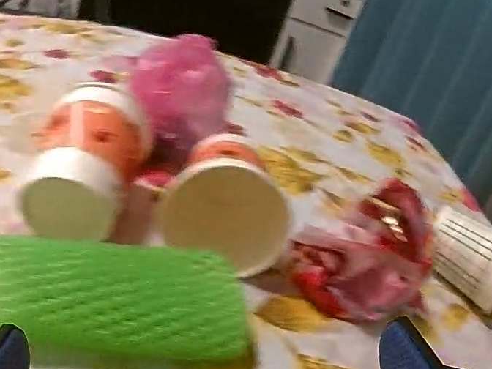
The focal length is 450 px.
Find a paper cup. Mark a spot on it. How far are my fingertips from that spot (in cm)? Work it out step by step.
Where the fingertips would meet: at (203, 322), depth ≈ 13.1 cm
Paper cup: at (224, 203), depth ≈ 24.2 cm
Forward = object depth − fingertip depth = 24.2 − 13.1 = 11.1 cm
Right of the fingertips ≈ 1.1 cm
Down from the fingertips ≈ -3.6 cm
Distance = √(forward² + right² + down²) = √(11.1² + 1.1² + (-3.6)²) = 11.7 cm
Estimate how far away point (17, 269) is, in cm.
17.8
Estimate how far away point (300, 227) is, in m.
0.330
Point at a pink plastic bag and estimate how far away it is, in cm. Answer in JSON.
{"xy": [179, 81], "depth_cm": 30.4}
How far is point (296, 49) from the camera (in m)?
1.400
